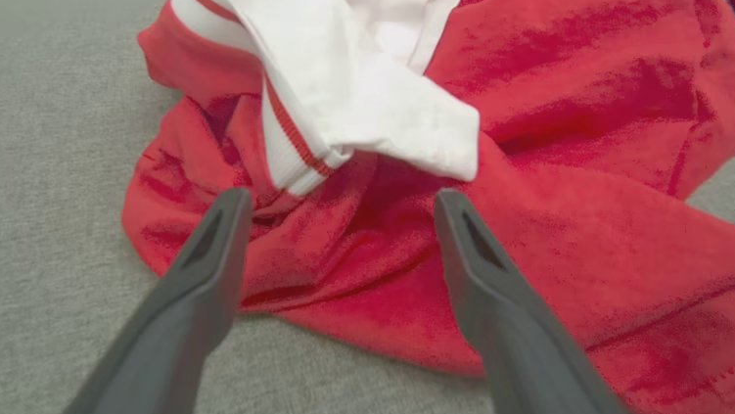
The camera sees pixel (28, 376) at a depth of 136 millimetres.
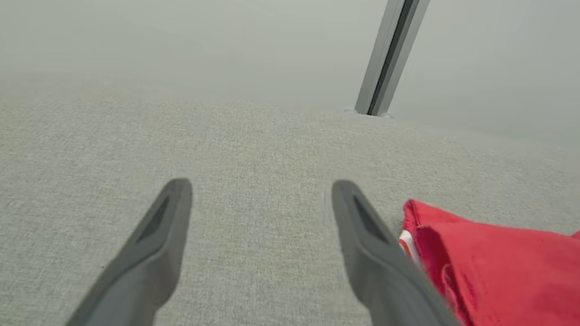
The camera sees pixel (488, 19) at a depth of 694 millimetres.
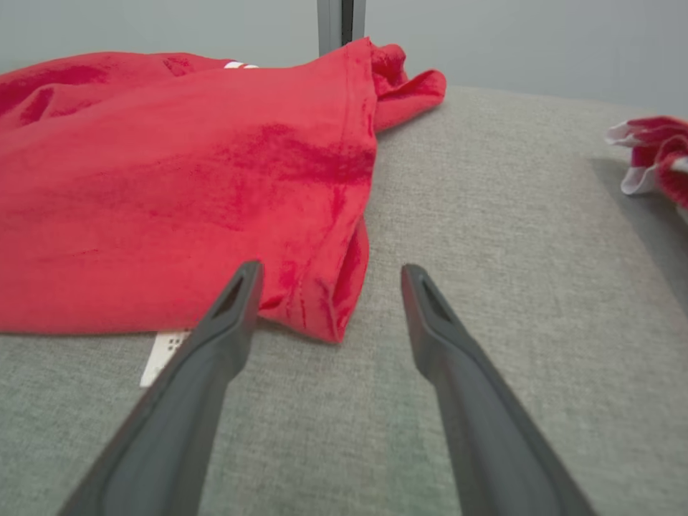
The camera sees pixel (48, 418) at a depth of 108 millimetres.
